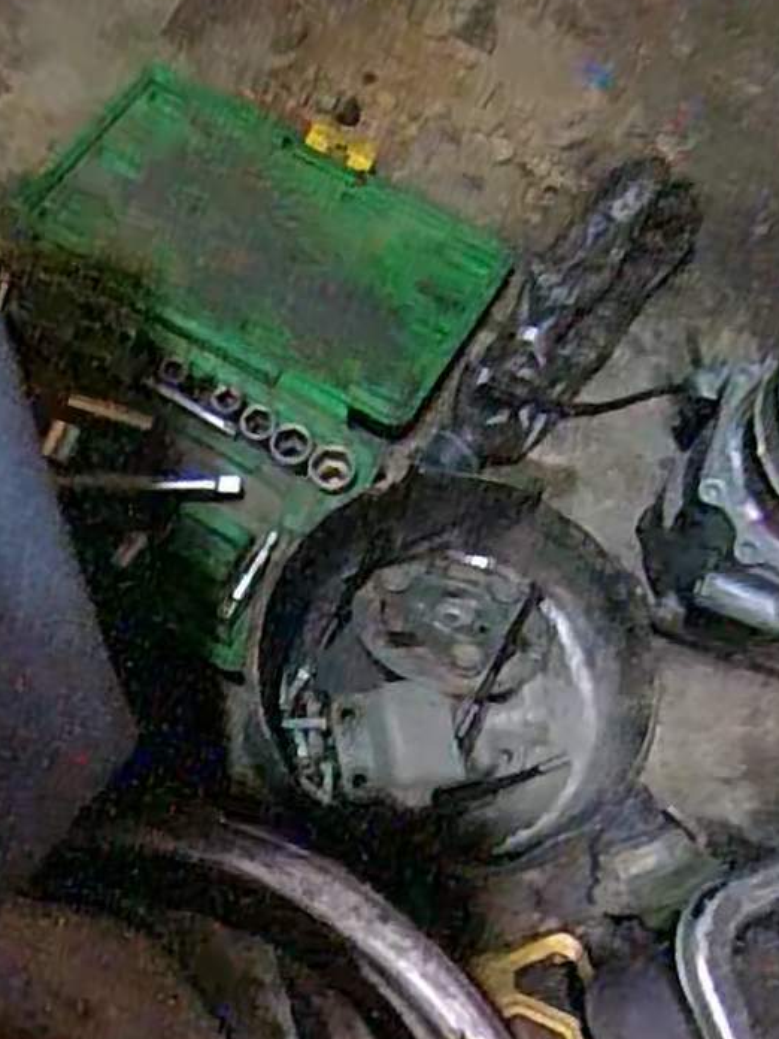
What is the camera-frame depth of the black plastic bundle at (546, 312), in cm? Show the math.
Edge pixels: (670, 165), (425, 468)
Physical size parallel to the image plane ~ 23.1 cm
Apparent size = sqrt((670 - 425)**2 + (468 - 165)**2) = 390 px
Focal length ~ 1100 px
Distance = focal length * physical size / apparent size = 1100 * 23.1 / 390 = 65.2 cm
